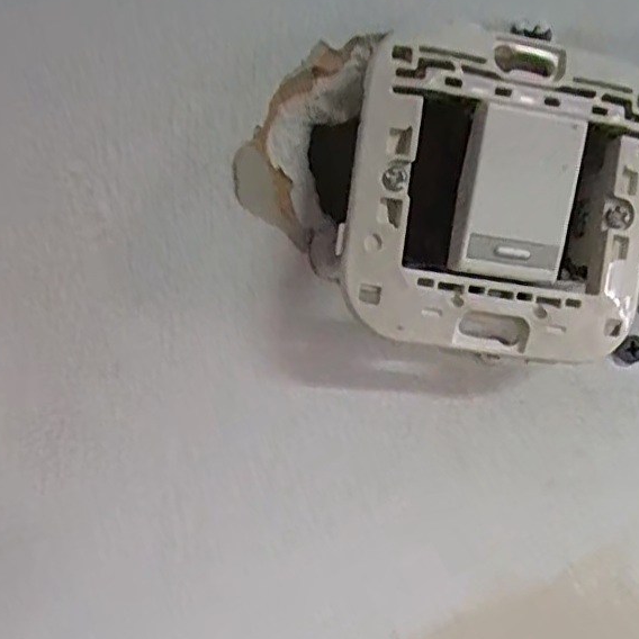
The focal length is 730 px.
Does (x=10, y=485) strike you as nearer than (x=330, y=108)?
No

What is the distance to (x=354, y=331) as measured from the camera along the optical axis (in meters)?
0.190

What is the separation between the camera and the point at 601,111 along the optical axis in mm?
159

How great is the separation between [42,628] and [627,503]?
174 mm

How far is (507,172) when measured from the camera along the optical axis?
0.151 m

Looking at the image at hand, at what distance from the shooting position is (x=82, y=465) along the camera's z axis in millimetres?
201

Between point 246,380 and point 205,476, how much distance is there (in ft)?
0.100

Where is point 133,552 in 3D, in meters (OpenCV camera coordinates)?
(-0.053, 0.067, 0.211)

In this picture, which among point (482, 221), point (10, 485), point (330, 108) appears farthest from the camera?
point (10, 485)

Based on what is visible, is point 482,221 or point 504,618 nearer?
point 482,221

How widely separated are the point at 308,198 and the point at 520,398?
0.077 meters

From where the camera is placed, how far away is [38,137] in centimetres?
17.6

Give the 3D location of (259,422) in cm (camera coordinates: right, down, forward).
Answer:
(-1.6, 2.8, 19.9)

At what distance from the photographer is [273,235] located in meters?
0.183

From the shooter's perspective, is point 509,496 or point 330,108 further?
point 509,496

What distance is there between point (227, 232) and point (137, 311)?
0.105 ft

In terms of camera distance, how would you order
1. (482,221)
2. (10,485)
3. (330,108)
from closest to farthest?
(482,221) → (330,108) → (10,485)

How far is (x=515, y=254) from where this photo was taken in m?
0.155

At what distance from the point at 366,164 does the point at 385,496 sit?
0.096 m

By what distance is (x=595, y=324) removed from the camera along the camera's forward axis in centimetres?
16.4

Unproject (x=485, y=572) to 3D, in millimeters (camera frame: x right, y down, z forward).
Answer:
(48, 73, 212)

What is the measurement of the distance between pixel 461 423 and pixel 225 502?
6.9cm

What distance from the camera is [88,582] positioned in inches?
8.41
